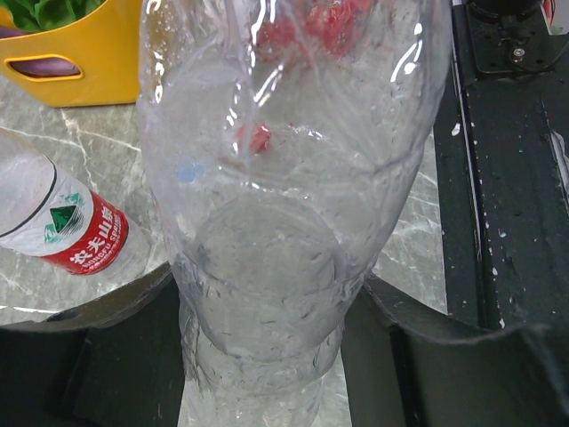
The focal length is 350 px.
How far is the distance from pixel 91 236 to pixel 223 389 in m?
0.185

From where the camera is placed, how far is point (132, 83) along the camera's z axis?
39.6cm

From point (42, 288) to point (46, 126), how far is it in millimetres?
227

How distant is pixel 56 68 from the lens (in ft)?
1.213

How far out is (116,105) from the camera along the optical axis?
0.437m

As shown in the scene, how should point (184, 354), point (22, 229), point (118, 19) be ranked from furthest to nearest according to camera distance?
point (118, 19), point (22, 229), point (184, 354)

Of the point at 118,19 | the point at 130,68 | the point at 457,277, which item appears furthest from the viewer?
the point at 130,68

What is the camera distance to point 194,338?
0.112 m

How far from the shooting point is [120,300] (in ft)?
0.284

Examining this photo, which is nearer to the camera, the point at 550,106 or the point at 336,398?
the point at 336,398

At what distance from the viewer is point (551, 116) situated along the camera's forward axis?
0.307 meters

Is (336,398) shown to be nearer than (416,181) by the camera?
Yes

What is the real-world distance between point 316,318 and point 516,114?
32.3 centimetres

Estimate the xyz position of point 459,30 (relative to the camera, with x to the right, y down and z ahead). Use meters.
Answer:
(0.193, -0.202, 0.377)

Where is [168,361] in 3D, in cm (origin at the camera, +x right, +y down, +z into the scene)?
(-3.4, 4.3, 10.3)

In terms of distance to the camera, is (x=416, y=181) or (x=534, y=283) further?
(x=416, y=181)

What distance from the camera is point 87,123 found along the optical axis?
0.433 meters

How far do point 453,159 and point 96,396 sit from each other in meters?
0.326

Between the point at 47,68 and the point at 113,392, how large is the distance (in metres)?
0.421

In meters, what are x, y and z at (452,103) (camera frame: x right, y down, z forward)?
(0.168, -0.111, 0.342)

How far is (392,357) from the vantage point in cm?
7.1

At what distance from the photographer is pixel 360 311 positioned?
100 millimetres

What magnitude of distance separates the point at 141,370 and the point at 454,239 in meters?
0.267
